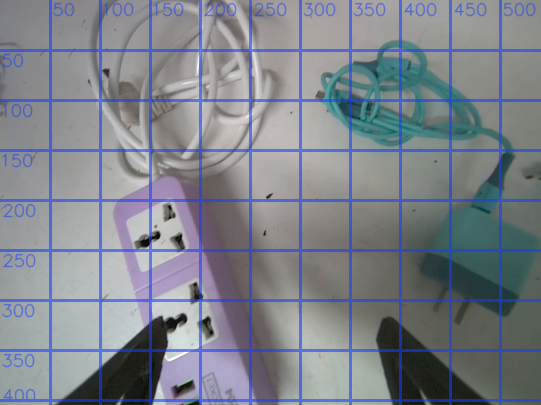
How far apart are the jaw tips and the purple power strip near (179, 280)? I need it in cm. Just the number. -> 7.1
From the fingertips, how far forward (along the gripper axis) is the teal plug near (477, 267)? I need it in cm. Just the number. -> 3.6
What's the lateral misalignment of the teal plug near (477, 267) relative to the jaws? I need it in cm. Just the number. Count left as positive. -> -11.3
